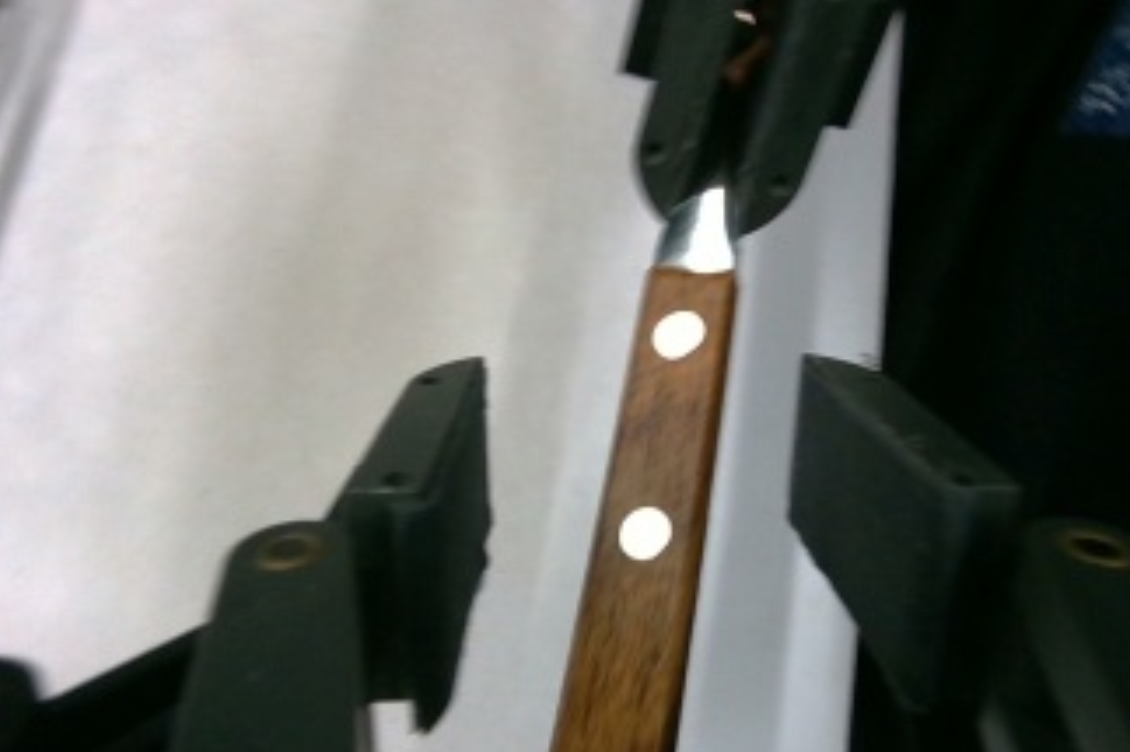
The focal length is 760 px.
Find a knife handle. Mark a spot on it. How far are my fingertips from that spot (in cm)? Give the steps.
Where the fingertips would meet: pixel (644, 415), depth ≈ 11.4 cm
Knife handle: pixel (634, 624), depth ≈ 9.2 cm
Ahead = object depth − fingertip depth = 9.2 − 11.4 = -2.2 cm
Right of the fingertips ≈ -0.3 cm
Down from the fingertips ≈ 2.4 cm
Total distance = √(ahead² + right² + down²) = √((-2.2)² + (-0.3)² + 2.4²) = 3.3 cm
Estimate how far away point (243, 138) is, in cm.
19.2
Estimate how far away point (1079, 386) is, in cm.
16.9
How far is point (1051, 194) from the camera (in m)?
0.184
